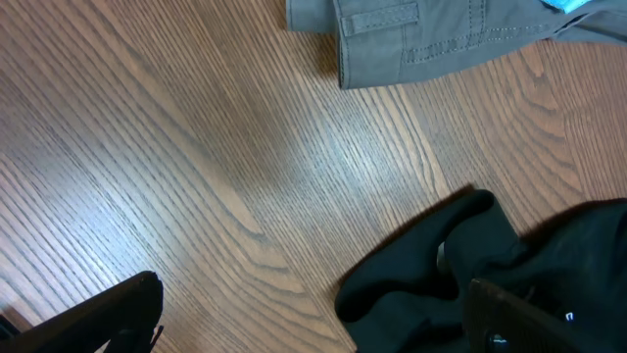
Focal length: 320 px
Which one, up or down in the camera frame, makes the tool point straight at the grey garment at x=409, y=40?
Up, in its own frame.

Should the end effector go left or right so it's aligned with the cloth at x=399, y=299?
Right for the cloth at x=399, y=299.

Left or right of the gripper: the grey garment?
Confirmed: right.

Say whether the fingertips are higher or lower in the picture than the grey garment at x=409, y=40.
In the picture, the fingertips appear lower than the grey garment at x=409, y=40.

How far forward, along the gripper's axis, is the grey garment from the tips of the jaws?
5.3 inches more.

